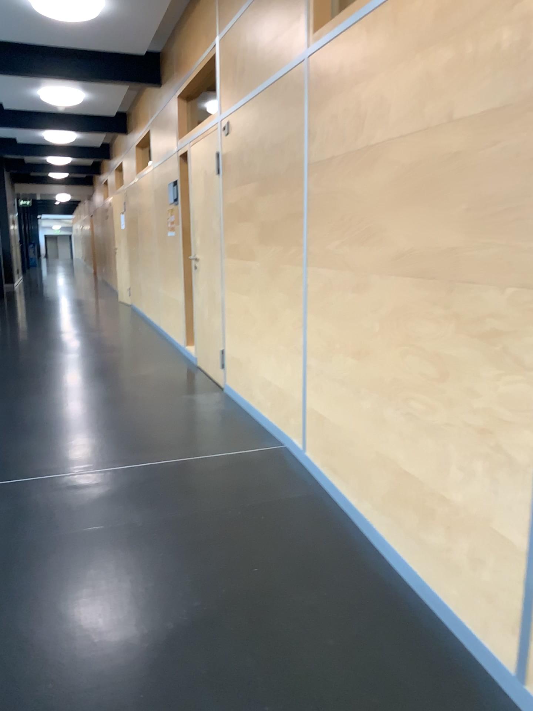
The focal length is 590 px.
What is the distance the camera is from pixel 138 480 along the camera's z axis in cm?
302

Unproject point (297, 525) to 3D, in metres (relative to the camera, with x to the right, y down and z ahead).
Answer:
(0.14, 0.80, 2.64)

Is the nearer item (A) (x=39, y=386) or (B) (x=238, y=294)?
(B) (x=238, y=294)

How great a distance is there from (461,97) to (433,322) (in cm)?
71

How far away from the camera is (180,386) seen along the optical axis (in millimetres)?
4793

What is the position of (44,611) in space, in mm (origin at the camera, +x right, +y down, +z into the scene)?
(-770, 917, 2051)

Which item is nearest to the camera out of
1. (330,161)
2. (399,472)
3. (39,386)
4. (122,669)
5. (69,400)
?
(122,669)

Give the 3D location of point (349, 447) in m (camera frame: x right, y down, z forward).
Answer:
(0.39, 0.45, 2.68)

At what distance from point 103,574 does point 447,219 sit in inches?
70.6

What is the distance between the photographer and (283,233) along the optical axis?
128 inches

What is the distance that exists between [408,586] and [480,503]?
604mm

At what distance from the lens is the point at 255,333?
12.8 feet

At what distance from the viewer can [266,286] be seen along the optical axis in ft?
11.8

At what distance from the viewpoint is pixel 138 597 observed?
2.14 m

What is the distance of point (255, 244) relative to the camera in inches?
147

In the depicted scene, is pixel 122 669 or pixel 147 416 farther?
pixel 147 416

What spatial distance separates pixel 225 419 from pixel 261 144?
1789 millimetres

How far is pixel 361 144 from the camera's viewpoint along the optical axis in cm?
240

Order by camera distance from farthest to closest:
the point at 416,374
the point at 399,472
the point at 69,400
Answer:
the point at 69,400 → the point at 399,472 → the point at 416,374

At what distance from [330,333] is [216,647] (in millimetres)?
1444

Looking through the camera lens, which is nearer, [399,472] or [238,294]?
[399,472]

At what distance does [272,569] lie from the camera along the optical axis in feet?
7.64

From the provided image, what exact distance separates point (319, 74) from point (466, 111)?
3.74 feet
